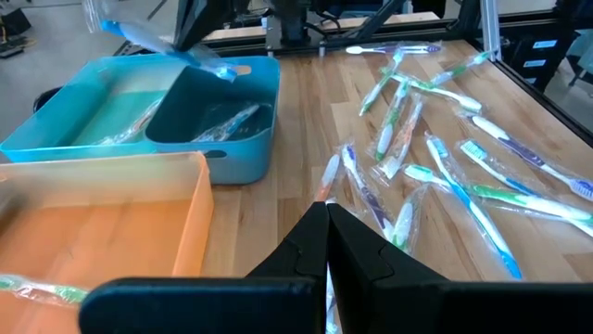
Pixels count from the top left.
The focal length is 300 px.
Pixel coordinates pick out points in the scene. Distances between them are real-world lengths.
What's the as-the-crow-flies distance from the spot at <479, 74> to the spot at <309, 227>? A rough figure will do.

Looks like 58 cm.

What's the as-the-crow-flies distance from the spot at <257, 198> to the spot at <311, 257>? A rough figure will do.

Looks like 30 cm.

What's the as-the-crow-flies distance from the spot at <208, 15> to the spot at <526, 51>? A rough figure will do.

Looks like 70 cm.

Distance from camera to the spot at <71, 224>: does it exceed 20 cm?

yep

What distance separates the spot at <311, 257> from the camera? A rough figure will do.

It's about 7 cm away.

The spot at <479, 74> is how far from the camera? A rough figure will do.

It's roughly 53 cm from the lens.

